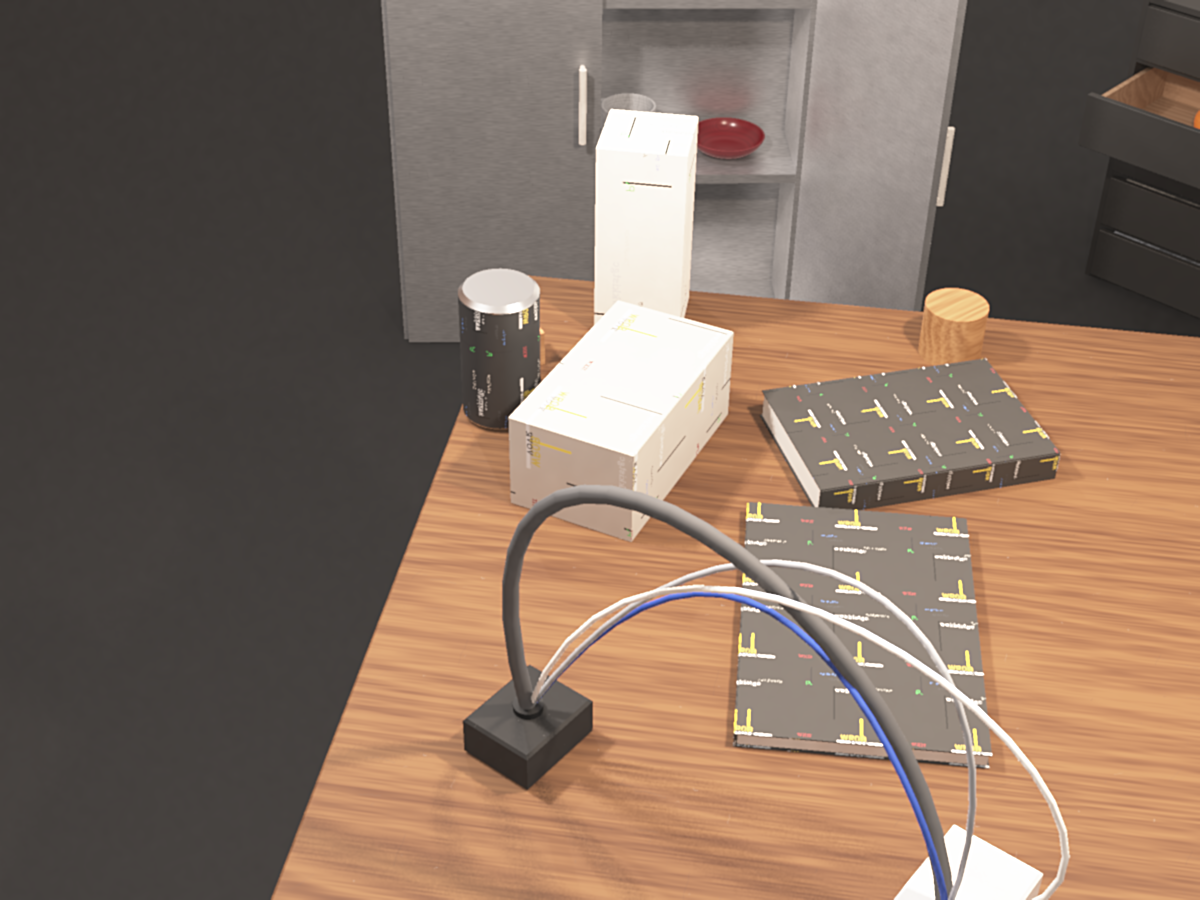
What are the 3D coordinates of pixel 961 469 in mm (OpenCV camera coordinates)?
(285, 15, 1325)

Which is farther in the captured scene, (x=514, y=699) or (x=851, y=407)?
(x=851, y=407)

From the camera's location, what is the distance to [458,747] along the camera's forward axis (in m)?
1.12

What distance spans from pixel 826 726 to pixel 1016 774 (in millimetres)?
127

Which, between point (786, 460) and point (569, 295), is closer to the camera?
point (786, 460)

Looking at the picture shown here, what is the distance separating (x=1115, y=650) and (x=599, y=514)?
39.0 centimetres

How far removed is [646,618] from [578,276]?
1.61 metres

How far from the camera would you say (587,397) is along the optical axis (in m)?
1.29

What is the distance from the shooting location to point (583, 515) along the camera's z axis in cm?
129.5

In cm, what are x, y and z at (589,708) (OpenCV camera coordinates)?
(-0.7, 17.1, 111.1)

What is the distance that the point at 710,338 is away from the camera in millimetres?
1364

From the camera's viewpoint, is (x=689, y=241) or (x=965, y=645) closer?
(x=965, y=645)

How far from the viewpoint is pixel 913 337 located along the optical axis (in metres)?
1.52

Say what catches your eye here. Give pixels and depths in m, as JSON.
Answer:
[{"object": "cylinder", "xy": [953, 326], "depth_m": 1.456}, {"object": "can", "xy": [498, 344], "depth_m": 1.345}]

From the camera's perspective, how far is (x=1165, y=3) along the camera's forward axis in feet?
8.94

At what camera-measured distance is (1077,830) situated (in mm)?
1066

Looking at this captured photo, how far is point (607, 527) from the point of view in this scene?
129.0 cm

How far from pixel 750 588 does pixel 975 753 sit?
8.28 inches
